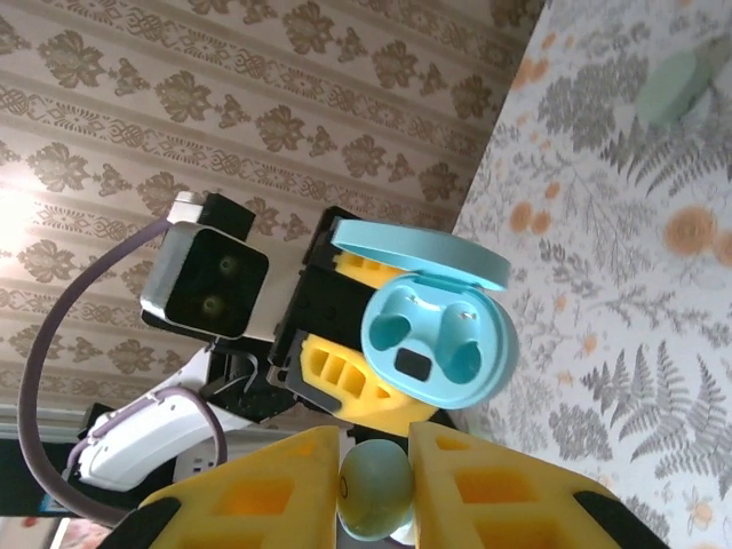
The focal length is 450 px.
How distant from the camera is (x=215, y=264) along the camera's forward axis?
0.607 feet

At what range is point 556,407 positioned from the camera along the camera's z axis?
44.7 cm

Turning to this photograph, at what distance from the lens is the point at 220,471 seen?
0.071 meters

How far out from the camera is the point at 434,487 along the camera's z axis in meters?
0.065

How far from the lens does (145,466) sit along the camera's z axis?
1.317ft

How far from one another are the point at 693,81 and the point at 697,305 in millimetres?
186

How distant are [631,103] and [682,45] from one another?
0.059m

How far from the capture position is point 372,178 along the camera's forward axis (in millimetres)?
725

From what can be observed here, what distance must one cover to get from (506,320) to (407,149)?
62.4cm

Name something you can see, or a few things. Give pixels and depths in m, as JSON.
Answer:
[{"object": "pale teal earbud", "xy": [376, 491], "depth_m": 0.082}]

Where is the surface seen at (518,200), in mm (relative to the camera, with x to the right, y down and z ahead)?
(192, -94, 573)

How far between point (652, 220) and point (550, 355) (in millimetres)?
165

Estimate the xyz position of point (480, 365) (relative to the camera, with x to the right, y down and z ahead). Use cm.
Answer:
(3.4, 2.8, 13.6)

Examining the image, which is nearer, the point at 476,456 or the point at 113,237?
the point at 476,456

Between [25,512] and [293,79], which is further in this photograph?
[293,79]

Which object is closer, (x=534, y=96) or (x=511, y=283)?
(x=511, y=283)

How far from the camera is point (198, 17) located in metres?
0.579

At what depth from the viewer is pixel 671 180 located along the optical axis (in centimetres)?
38.4
